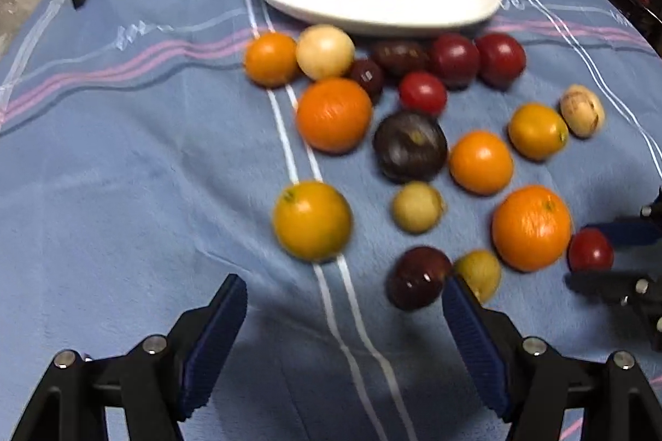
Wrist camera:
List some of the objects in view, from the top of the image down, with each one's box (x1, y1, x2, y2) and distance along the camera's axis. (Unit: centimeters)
1. pale yellow fruit: [296, 25, 355, 81], 19.5 cm
2. orange fruit: [243, 32, 299, 89], 20.4 cm
3. dark brown date: [371, 40, 429, 82], 20.3 cm
4. orange fruit: [296, 78, 373, 154], 17.8 cm
5. pale yellow fruit: [559, 85, 605, 139], 19.9 cm
6. orange fruit: [507, 103, 569, 161], 18.2 cm
7. orange fruit: [448, 130, 514, 196], 17.1 cm
8. orange fruit: [272, 181, 353, 262], 14.6 cm
9. pale yellow fruit: [391, 181, 446, 234], 16.2 cm
10. orange fruit: [491, 185, 572, 272], 14.7 cm
11. pale yellow fruit: [454, 249, 501, 304], 14.9 cm

